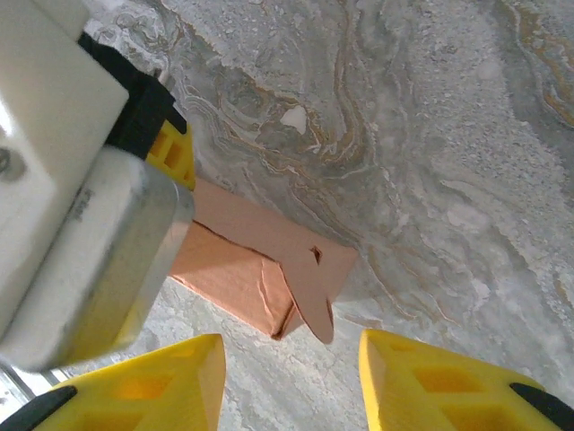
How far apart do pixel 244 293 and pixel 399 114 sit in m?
0.159

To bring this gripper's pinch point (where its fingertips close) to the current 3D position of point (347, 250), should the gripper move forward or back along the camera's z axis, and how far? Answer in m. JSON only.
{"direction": "forward", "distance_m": 0.136}

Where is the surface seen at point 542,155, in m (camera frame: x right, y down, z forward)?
(0.149, -0.035, 0.203)

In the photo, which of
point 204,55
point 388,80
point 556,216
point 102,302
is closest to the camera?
point 102,302

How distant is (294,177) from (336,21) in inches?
4.58

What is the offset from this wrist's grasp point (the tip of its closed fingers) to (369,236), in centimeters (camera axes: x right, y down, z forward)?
(5.3, -2.2, 14.0)

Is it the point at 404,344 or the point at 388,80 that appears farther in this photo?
the point at 388,80

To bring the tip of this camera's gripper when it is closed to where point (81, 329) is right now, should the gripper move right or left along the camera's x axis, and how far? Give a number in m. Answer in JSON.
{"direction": "left", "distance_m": 0.037}

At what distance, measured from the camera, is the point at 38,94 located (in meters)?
0.052

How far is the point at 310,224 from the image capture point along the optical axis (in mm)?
247

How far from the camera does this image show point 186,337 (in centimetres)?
27.4

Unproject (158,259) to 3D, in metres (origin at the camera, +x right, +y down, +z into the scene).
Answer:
(-0.028, 0.009, 0.075)

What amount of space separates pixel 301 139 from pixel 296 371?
0.164 metres

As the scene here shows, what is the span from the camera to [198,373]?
7.1 cm

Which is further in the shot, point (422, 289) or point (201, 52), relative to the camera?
point (201, 52)

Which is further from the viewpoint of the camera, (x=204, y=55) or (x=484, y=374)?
(x=204, y=55)

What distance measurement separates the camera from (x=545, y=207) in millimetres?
201

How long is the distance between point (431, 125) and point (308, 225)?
0.341 feet

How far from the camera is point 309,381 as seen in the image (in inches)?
9.44

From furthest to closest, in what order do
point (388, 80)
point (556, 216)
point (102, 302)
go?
1. point (388, 80)
2. point (556, 216)
3. point (102, 302)

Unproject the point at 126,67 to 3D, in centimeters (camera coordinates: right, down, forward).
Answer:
(-3.0, -2.8, 6.5)

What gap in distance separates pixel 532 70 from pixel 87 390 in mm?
261

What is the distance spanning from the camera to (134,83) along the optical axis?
0.214 feet

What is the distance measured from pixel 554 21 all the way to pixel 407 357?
236mm

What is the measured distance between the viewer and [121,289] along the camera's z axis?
67 mm

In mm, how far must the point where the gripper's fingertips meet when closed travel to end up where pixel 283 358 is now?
167

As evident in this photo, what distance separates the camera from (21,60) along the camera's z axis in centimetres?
4.9
